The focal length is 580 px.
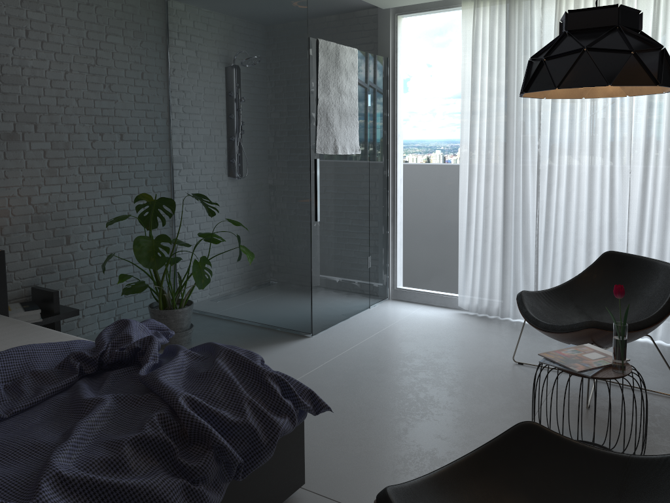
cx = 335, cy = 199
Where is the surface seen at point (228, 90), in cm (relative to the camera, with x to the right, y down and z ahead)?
(-81, -83, 437)

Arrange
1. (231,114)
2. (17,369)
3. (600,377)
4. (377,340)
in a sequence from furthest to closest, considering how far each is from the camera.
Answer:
1. (231,114)
2. (377,340)
3. (600,377)
4. (17,369)

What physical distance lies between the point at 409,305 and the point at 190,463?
3.48 metres

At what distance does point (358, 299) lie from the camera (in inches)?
184

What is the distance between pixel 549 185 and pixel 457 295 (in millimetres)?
1214

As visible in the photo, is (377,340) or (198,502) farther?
(377,340)

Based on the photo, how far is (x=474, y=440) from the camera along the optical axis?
2677 mm

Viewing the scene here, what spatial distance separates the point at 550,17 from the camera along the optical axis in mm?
4156

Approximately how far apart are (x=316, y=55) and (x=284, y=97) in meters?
0.37

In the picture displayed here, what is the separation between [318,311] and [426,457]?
5.78ft

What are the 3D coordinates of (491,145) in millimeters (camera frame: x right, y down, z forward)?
(1205, -418, 4462)

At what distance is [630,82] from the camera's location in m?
2.08

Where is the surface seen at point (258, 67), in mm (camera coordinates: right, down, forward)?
(-559, -959, 4200)

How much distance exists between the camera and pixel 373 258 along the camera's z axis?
4860mm

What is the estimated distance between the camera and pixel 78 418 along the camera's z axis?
5.80ft

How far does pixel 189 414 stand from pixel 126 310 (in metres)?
3.03

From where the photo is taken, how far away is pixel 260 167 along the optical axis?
4267 mm

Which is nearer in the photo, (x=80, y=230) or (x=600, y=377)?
(x=600, y=377)

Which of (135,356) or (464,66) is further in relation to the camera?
(464,66)

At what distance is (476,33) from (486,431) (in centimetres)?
292

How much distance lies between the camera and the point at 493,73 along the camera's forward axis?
174 inches

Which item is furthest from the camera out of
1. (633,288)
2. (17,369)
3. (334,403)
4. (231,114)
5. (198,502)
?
(231,114)

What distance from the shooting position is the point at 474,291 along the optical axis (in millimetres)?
4638
